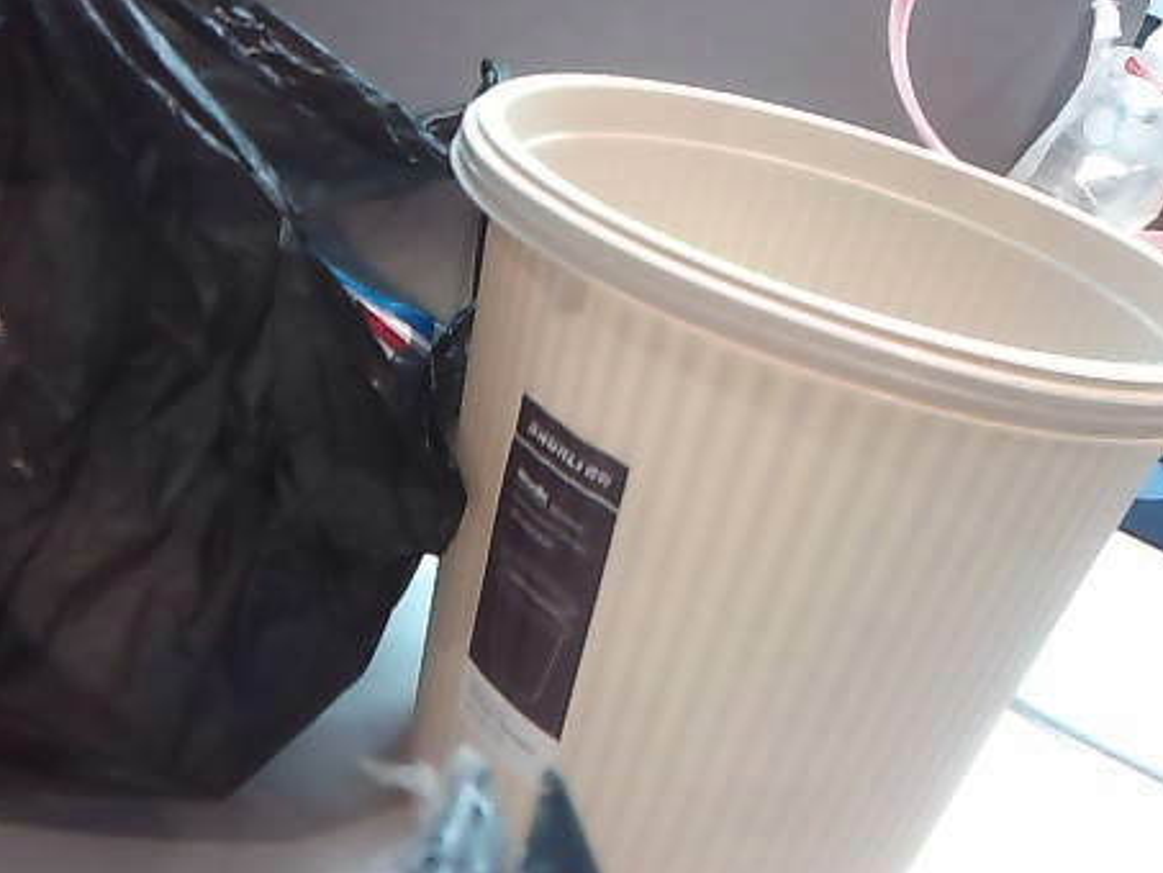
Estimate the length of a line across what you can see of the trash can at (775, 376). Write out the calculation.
True size ≈ 28.4 cm
Opposite edges: (490, 764), (938, 156)
Apparent size = √((938 − 490)² + (764 − 156)²) = 755 px
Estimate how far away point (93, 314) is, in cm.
31.7
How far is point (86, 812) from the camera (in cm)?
40.1
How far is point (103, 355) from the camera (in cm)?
31.6
